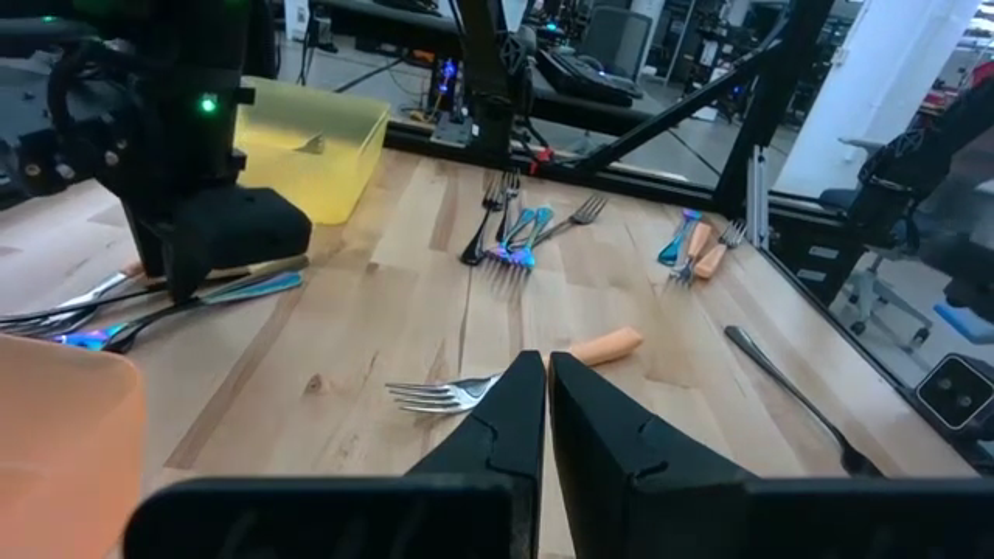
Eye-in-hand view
Input: If the dark fork seen at (471, 258) were knocked directly away from the thin dark utensil seen at (858, 465), would it slide toward the left or right edge of the picture?
Output: left
Input: If I tell you to grab whichever is farther right in the image, which do you take, the dark fork seen at (471, 258) or the thin dark utensil seen at (858, 465)?
Output: the thin dark utensil
